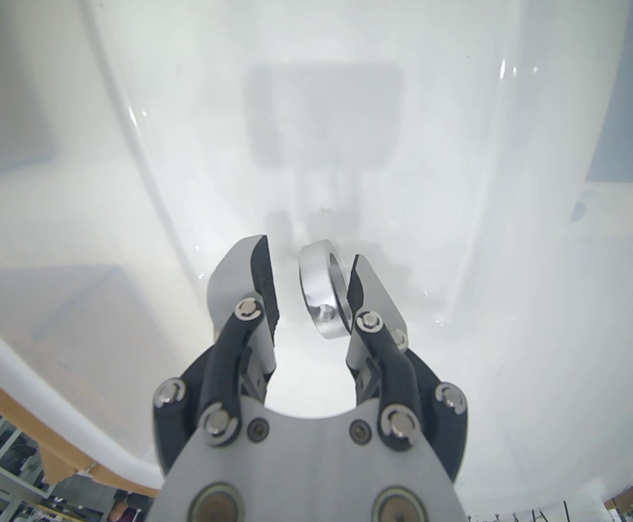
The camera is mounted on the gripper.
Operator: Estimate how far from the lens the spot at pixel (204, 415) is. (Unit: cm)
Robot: Approximately 5.7 cm.
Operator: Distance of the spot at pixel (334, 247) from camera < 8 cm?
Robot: no
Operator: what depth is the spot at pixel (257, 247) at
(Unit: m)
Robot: It's roughly 0.115 m from the lens.
